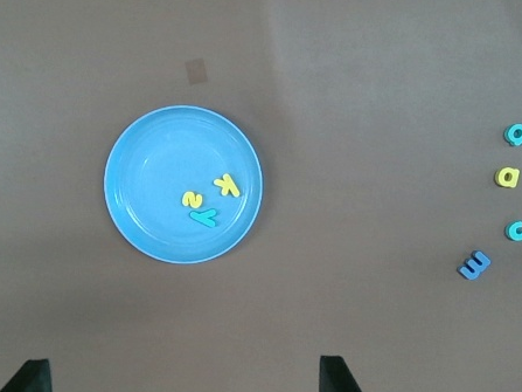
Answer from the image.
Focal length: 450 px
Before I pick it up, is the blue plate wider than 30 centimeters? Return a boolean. False
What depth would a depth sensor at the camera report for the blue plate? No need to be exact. That's 58 centimeters.
